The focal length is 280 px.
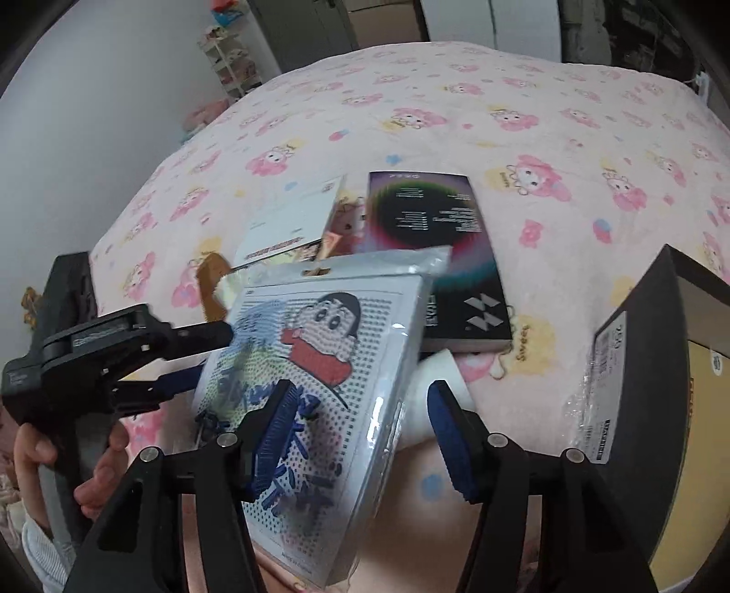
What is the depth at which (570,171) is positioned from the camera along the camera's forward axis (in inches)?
8.98

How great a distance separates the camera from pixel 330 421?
13.0cm

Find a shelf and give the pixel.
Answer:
(233, 64)

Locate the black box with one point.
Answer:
[639, 402]

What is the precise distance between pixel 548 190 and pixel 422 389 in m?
0.241

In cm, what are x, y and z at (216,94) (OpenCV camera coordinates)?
(-113.3, -169.1, 145.8)

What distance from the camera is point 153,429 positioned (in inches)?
8.13

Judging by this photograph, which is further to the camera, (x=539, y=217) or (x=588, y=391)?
(x=539, y=217)

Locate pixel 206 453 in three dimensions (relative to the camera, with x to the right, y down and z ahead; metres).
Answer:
(-0.045, 0.041, 0.065)

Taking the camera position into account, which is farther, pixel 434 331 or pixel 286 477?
pixel 434 331

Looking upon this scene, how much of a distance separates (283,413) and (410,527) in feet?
0.381

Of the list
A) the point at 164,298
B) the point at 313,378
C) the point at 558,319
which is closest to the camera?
the point at 313,378

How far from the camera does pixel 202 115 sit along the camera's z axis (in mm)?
1347

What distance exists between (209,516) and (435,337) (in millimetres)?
144

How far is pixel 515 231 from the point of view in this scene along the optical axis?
211 millimetres

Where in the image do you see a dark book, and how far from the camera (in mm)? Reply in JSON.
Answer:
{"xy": [438, 237], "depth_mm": 203}

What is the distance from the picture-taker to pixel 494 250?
8.21 inches

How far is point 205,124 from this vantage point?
1364 mm

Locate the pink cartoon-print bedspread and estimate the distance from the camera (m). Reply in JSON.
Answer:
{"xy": [502, 137], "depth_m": 0.278}

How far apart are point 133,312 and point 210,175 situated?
0.432 meters

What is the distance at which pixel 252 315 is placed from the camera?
0.653 ft
